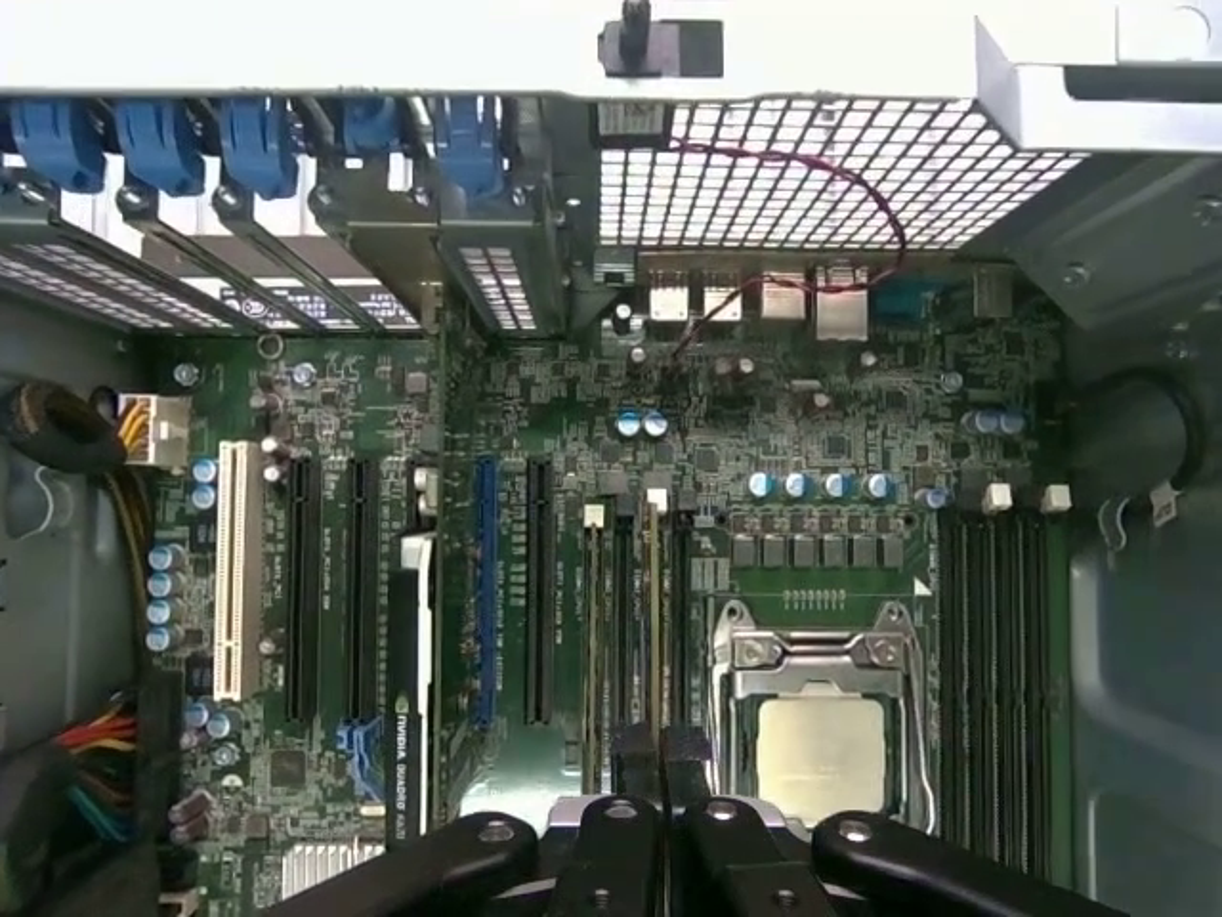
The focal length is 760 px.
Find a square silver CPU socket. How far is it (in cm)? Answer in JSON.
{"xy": [821, 736], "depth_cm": 25.5}
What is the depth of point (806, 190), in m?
0.189
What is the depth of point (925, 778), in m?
0.258
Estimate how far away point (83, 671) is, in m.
0.235
